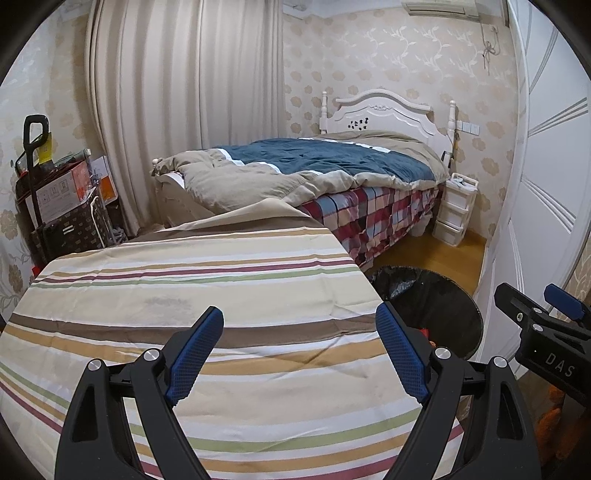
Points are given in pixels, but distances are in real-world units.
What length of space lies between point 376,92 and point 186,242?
236.1cm

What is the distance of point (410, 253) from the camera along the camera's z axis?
153.5 centimetres

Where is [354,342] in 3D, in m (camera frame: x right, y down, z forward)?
(0.066, 0.107, 0.236)

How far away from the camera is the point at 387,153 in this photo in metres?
1.51

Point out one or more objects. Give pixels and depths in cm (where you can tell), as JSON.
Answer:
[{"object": "cart", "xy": [63, 199]}, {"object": "bin", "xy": [436, 296], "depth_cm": 43.7}, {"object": "bare striped cloth", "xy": [192, 287], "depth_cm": 31.1}, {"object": "curtain", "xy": [178, 103], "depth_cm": 146.5}]

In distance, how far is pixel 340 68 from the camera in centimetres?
198.8

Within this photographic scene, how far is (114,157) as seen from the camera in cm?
126.5

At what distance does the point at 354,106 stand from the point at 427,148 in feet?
3.35

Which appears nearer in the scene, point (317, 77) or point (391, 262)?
point (391, 262)

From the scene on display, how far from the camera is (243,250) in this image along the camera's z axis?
400 millimetres

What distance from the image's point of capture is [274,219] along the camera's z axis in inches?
18.83

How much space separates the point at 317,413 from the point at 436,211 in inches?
78.46

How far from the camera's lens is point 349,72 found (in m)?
1.94

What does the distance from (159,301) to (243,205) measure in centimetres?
33.5

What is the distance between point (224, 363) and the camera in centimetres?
21.2

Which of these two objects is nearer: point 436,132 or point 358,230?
point 358,230

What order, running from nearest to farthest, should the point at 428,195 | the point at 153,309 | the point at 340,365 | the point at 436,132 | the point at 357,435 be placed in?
the point at 357,435 < the point at 340,365 < the point at 153,309 < the point at 428,195 < the point at 436,132

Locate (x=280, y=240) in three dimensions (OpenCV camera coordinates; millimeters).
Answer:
(-31, -13, 428)
